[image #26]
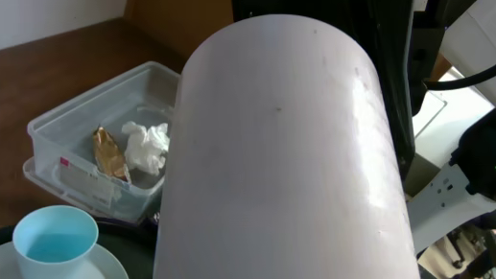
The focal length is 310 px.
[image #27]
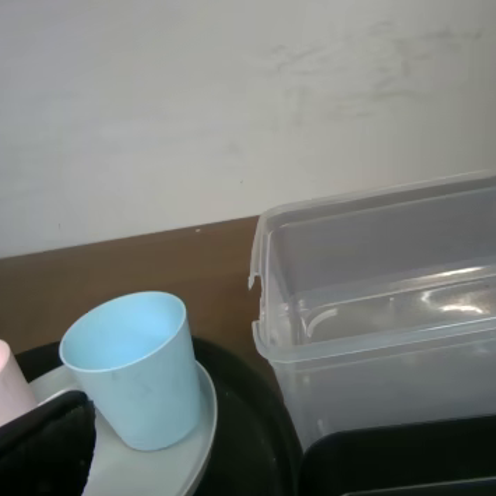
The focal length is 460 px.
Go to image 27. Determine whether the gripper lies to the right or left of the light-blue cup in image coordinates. right
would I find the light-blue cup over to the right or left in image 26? left
